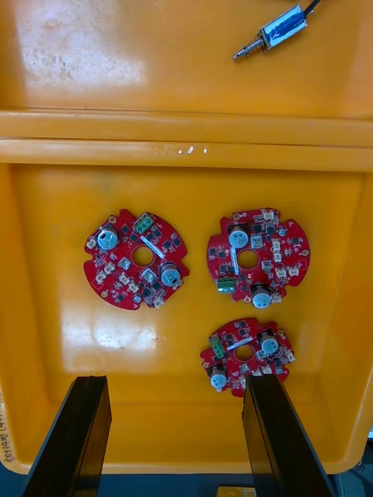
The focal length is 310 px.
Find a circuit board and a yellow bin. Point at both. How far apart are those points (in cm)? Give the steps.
Circuit board: pixel (112, 269), depth ≈ 26.8 cm
Yellow bin: pixel (85, 112), depth ≈ 18.4 cm
Offset across the image ≈ 10.3 cm
Depth offset = 26.8 - 18.4 = 8.4 cm
Straight-line distance = sqrt(offset across the image^2 + depth offset^2) = sqrt(10.3^2 + 8.4^2) = 13.3 cm
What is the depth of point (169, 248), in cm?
27.5
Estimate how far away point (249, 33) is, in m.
0.224
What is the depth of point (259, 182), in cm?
26.1
